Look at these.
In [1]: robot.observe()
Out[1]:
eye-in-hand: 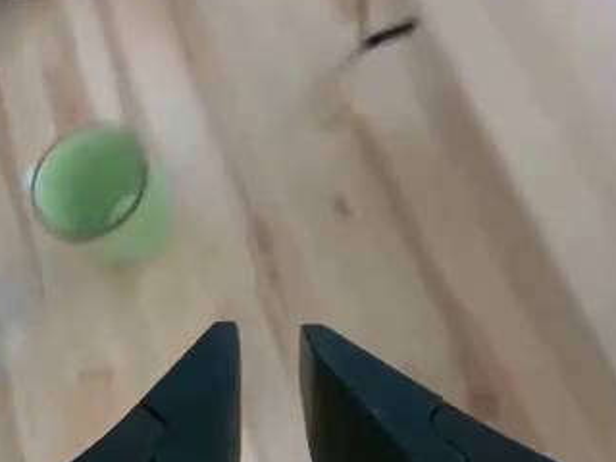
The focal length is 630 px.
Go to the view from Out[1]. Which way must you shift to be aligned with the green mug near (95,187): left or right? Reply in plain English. My answer: left.
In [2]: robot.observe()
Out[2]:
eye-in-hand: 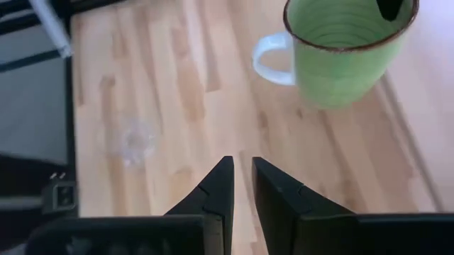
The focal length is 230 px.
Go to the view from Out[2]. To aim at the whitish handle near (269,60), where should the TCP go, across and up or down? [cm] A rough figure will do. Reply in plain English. 8 cm to the right and 2 cm up, roughly.
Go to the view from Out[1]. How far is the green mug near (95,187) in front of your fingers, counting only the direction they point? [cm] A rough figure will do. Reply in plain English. Something like 36 cm.
